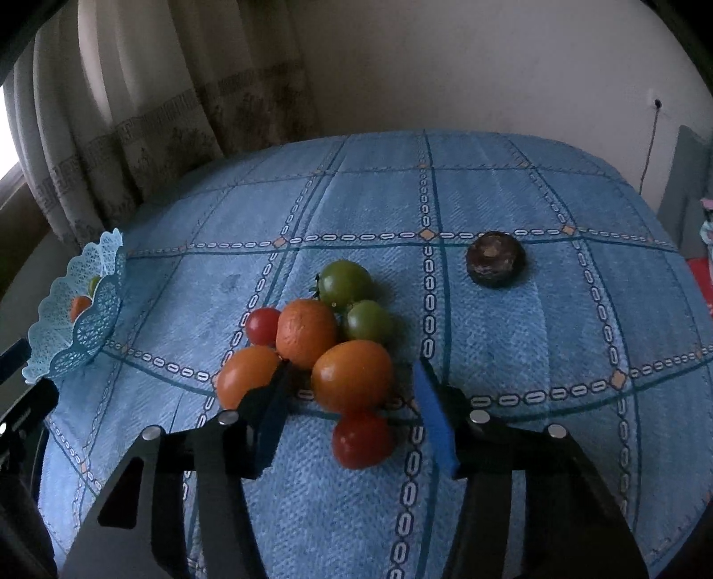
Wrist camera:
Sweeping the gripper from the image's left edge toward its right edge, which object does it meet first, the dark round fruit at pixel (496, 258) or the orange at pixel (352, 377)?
the orange
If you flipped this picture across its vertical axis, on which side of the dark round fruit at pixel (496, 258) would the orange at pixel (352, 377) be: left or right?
right
